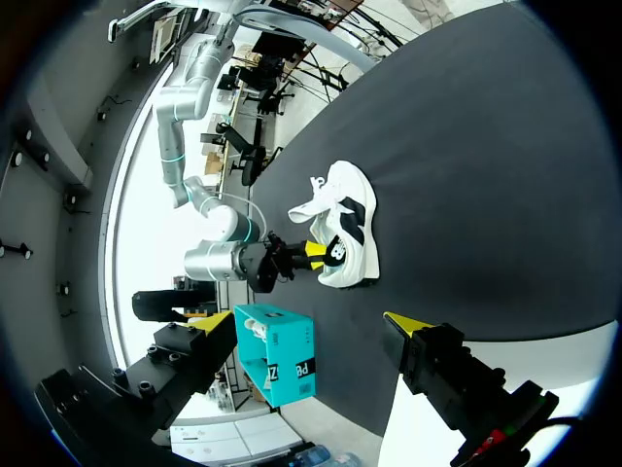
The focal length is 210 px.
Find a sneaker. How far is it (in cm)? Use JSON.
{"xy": [342, 206], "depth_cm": 40.7}
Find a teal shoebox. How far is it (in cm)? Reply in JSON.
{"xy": [279, 364], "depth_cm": 50.3}
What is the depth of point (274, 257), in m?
0.417
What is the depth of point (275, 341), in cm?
51.3
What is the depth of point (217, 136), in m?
2.903
